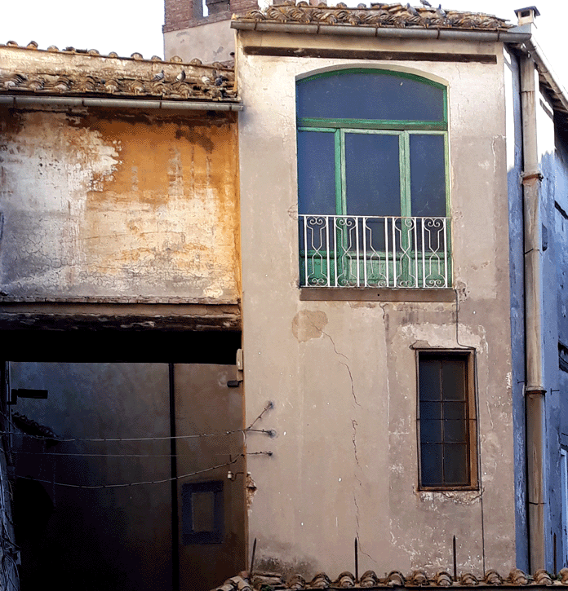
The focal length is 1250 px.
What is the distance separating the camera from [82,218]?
1451 centimetres

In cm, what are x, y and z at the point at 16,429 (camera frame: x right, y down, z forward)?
(-381, 190, 1793)

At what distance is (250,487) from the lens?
545 inches

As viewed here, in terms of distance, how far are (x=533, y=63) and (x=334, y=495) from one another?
19.5 feet

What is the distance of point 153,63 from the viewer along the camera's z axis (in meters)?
15.9

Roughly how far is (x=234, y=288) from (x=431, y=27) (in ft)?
12.7

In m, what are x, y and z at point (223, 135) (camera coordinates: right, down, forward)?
(-0.72, -1.90, 14.84)

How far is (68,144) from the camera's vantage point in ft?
47.9

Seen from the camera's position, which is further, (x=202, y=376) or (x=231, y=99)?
(x=202, y=376)

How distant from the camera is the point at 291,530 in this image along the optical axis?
13.8 metres

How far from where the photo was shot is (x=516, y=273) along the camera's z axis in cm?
1496

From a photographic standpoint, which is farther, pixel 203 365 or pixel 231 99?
pixel 203 365

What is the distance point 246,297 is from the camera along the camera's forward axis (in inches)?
562

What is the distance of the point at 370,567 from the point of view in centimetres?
1387

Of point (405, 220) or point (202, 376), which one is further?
point (202, 376)

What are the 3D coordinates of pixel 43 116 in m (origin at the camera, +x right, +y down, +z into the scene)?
(-2.81, -2.10, 14.59)

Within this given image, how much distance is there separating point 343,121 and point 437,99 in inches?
48.2

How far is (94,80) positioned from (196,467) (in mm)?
7906

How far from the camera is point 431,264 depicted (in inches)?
582

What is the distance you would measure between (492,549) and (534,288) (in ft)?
10.3

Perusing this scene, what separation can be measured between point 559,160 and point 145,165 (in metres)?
6.28
